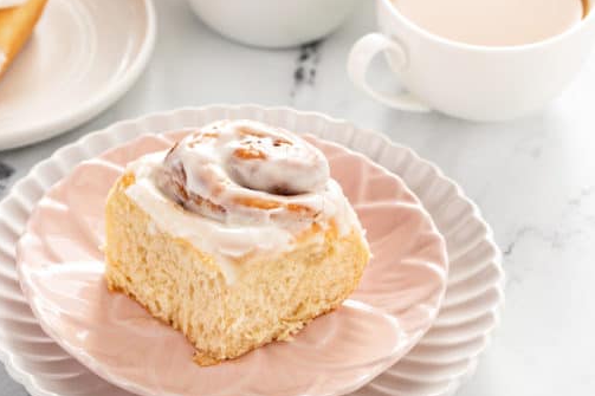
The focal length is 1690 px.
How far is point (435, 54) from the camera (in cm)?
77.1
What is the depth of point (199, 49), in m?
0.88
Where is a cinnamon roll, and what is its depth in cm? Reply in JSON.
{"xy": [233, 237], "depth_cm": 63.9}
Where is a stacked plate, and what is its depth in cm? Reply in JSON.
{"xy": [267, 383], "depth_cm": 64.3}
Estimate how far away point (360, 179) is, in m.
0.73
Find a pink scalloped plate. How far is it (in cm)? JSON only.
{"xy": [265, 369], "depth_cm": 65.0}
